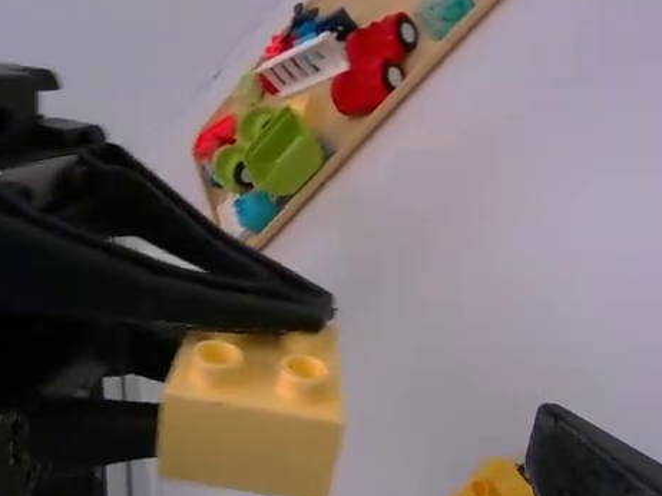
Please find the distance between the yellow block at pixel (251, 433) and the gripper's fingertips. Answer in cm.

0.6

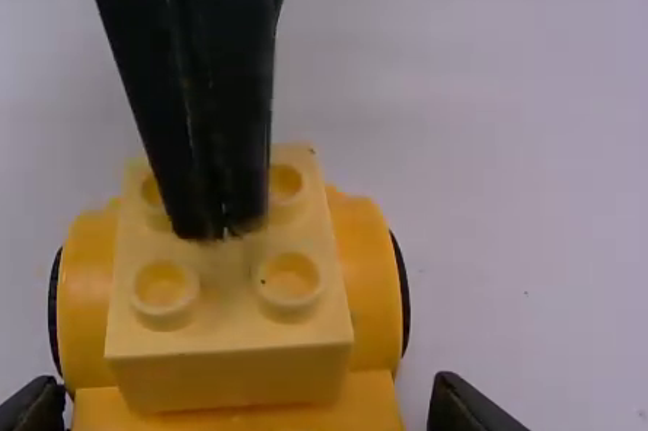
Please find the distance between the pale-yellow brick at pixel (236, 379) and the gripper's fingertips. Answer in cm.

2.0

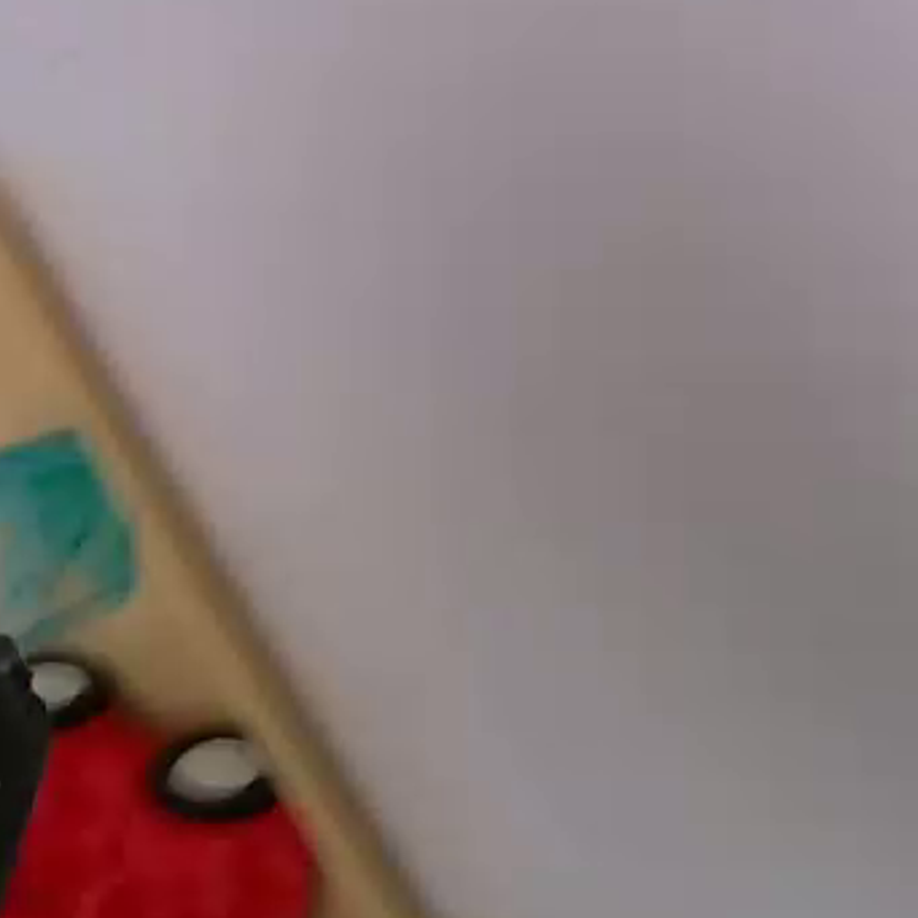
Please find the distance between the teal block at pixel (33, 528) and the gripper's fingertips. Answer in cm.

15.3

